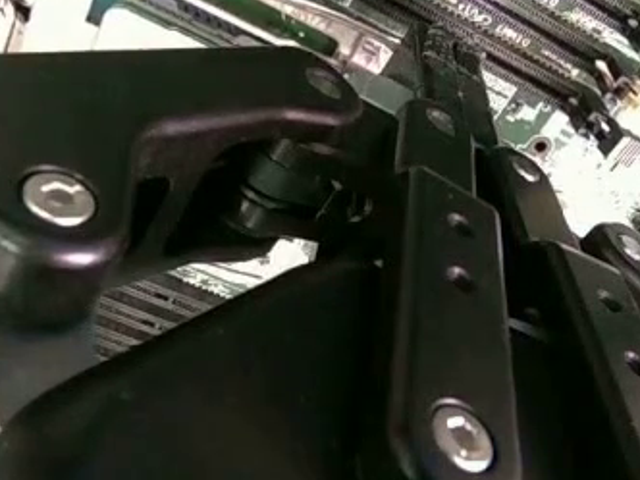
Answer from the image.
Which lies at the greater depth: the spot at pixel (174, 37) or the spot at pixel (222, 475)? the spot at pixel (174, 37)
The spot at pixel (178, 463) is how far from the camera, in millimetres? 63 mm
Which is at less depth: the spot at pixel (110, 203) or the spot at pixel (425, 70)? the spot at pixel (110, 203)
